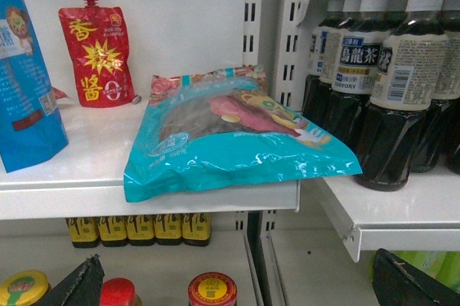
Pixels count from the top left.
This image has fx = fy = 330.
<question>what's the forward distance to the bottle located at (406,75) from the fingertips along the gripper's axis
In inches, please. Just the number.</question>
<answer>11.0</answer>
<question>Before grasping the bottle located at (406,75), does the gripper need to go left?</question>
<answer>No</answer>
